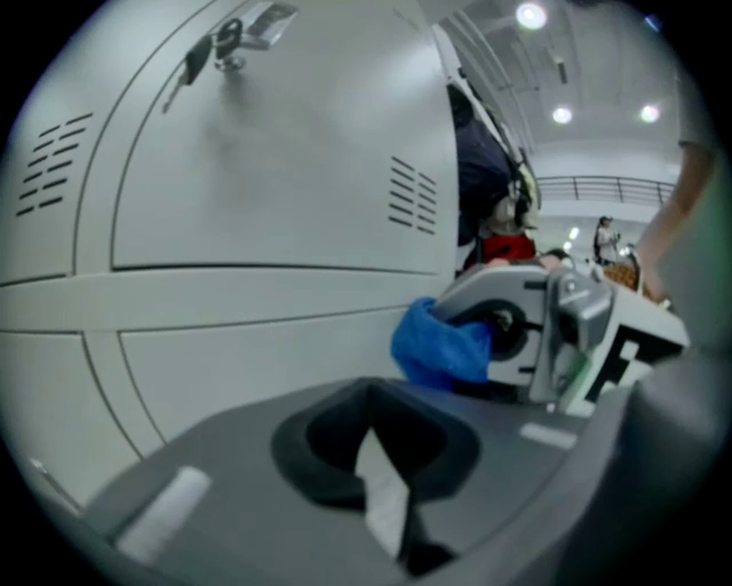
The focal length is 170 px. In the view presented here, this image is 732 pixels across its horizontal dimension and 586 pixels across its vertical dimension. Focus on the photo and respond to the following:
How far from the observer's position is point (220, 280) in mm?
73

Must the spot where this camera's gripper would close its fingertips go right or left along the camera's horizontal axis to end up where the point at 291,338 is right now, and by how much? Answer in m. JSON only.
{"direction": "left", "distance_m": 0.055}

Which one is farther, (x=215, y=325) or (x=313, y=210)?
(x=313, y=210)

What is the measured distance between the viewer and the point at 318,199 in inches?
3.81

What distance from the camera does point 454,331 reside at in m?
0.098

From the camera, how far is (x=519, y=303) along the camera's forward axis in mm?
89

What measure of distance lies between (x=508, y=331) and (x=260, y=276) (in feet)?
0.580

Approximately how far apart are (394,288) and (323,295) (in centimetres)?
6.3

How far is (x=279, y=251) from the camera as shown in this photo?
89 mm

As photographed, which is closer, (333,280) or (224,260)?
(224,260)

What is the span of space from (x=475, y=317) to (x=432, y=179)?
0.479 ft

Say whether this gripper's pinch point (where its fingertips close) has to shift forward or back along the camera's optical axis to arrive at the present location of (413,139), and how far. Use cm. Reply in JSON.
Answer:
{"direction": "forward", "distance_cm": 2.5}

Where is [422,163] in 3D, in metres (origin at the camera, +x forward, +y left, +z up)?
(0.146, -0.056, 0.131)

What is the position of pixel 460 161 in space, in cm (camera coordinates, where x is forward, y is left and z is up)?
(48.8, -33.3, 47.0)

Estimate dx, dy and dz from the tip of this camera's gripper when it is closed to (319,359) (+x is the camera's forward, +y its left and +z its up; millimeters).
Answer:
(3, 41, 7)

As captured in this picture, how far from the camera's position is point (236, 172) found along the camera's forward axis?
0.067 m

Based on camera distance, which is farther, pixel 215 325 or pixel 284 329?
pixel 284 329

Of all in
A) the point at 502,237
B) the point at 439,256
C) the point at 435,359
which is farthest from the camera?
the point at 502,237

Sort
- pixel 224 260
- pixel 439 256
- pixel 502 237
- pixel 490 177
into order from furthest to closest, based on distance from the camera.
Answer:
pixel 502 237
pixel 490 177
pixel 439 256
pixel 224 260

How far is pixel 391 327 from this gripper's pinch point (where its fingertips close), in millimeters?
47

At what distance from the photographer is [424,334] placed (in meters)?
0.101

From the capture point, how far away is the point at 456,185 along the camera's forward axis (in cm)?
18.7

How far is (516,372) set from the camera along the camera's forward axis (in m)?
0.100

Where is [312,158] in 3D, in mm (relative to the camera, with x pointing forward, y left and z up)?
(90, 34, 84)

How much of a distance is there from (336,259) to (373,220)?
0.042 metres

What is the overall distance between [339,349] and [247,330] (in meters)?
0.063
